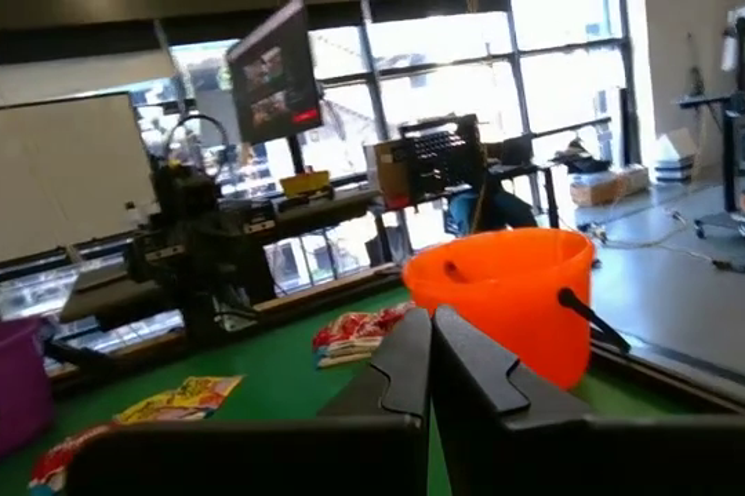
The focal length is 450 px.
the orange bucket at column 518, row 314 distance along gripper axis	0.220 m.
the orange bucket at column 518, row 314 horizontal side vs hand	Right.
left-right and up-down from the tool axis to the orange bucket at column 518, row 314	Right: 0.091 m, then down: 0.119 m.
